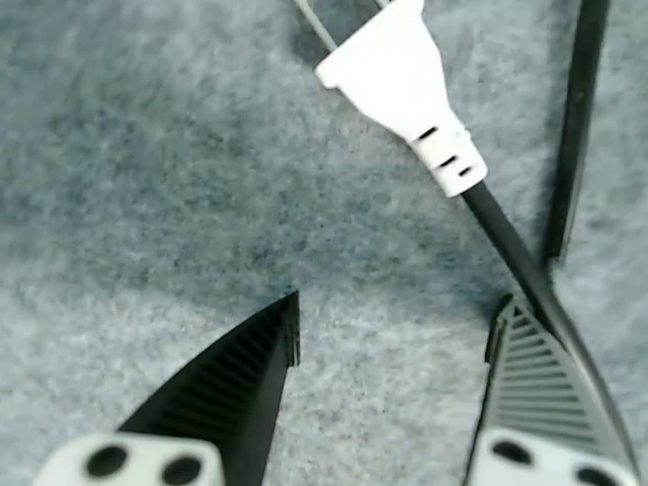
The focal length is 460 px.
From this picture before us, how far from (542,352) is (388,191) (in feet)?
0.16

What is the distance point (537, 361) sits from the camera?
3.76 inches

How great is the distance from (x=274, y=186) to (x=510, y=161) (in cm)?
5.5

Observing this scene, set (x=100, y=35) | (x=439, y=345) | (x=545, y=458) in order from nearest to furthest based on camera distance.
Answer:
(x=545, y=458), (x=100, y=35), (x=439, y=345)

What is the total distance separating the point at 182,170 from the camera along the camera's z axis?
0.353ft

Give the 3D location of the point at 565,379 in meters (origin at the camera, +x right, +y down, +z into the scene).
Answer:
(0.048, 0.027, 0.090)

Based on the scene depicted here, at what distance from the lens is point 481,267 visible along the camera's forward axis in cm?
11.5

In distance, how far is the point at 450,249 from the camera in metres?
0.11

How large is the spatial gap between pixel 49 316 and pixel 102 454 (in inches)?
2.43

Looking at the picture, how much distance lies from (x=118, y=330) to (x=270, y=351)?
0.150ft

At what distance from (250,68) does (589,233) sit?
0.291 ft

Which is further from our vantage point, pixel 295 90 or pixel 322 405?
pixel 322 405

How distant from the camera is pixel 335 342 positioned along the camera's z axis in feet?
0.40

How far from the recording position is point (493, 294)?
0.384 ft

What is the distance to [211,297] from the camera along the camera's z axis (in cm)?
11.9

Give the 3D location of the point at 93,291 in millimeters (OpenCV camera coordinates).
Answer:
(-59, 12, 118)

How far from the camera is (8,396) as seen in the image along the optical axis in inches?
5.12

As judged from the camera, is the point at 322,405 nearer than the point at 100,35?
No

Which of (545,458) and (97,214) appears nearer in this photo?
(545,458)

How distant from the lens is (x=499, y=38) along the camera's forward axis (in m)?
0.10

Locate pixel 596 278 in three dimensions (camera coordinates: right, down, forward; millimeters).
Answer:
(69, 9, 115)

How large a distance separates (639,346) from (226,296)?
111mm

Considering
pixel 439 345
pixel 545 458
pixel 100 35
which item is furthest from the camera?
pixel 439 345
